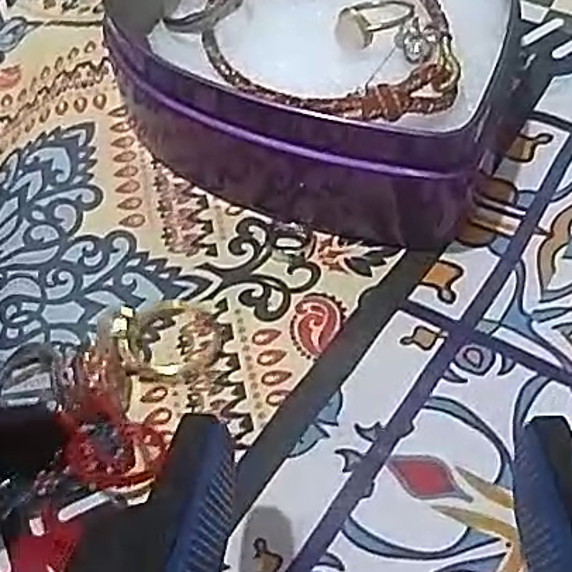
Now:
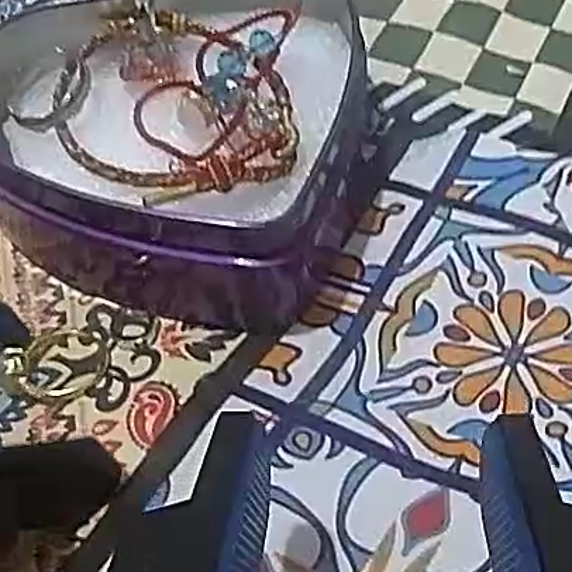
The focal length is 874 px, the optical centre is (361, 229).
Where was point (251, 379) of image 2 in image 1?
[416, 295]
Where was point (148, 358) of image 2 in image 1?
[306, 270]
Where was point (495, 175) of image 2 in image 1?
out of view
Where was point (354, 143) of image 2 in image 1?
[508, 72]
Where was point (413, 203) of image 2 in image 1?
[560, 134]
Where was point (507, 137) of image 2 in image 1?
out of view
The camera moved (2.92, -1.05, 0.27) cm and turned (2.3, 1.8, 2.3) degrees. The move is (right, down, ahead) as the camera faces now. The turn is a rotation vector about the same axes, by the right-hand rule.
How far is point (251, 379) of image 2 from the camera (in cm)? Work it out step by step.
Same point in image 1: (416, 295)
Lens distortion: small
Corrected for the turn = (416, 295) rotated by (-2.3, -1.8, -2.3) degrees = (392, 329)
Shift in x = 392 − 251 = 141 px
Pixels from centre = 392 − 361 = 31 px
Depth = (focal length × move right − pixels from centre × move ahead) ÷ shift = (874 × 2.92 − 31 × 0.27) ÷ 141 = (2552.08 − 8.37) ÷ 141 = 2543.71 ÷ 141 = 18.0 cm
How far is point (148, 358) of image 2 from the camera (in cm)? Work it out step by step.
Same point in image 1: (306, 270)
Lens distortion: too large to triangulate
Depth ≈ 18.2 cm
